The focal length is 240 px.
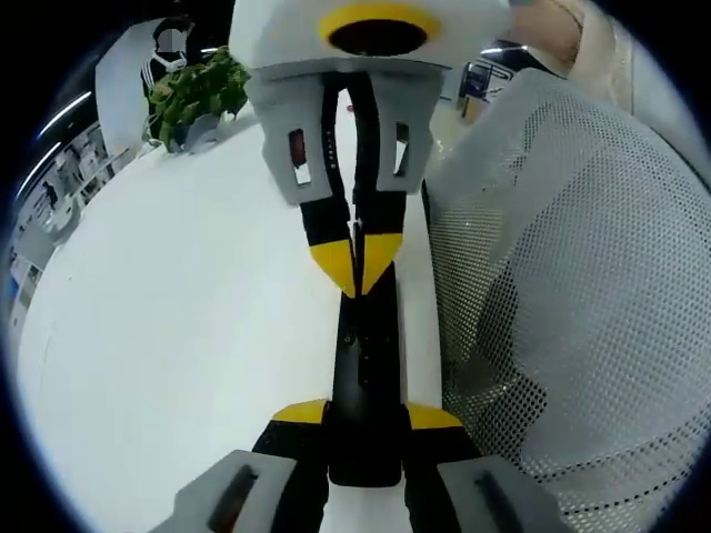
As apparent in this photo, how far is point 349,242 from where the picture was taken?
0.116m

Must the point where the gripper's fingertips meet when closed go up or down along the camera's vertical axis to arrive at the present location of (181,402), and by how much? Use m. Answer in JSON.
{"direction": "down", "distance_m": 0.032}

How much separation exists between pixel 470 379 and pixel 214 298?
0.211 meters

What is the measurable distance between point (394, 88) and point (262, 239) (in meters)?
0.179

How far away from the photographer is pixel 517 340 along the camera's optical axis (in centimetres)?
14.4

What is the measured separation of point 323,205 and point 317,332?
8.7 centimetres

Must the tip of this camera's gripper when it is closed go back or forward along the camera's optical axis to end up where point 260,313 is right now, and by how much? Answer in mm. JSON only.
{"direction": "forward", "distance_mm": 35}

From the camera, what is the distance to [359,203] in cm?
10.8

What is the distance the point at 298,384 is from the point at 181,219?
0.266m

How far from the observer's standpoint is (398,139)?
0.089 m

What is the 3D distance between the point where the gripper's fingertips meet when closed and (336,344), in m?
0.033

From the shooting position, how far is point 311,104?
0.070 meters

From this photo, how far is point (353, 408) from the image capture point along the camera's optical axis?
107 mm

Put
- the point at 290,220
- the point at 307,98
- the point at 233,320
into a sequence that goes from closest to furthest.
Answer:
the point at 307,98 → the point at 233,320 → the point at 290,220

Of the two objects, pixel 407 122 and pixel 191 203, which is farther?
pixel 191 203

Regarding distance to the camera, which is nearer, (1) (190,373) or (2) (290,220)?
(1) (190,373)

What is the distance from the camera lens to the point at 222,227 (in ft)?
0.709

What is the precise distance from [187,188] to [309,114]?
13.86 inches

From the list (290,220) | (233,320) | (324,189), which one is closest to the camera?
(324,189)

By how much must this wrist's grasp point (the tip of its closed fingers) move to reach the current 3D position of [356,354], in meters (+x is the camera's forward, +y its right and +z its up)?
(0.007, -0.004, 0.010)

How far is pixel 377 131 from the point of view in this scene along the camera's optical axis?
0.279 ft

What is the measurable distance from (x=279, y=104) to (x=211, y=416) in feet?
0.576

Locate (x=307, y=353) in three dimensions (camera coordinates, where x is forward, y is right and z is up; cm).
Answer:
(14.5, -3.9, -4.5)

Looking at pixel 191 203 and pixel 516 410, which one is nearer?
pixel 516 410

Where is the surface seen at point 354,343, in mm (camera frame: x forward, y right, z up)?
(135, -7, -35)

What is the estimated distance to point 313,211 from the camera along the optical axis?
4.02 inches

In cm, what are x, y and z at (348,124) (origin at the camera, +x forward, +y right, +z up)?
(44.7, -4.4, 36.9)
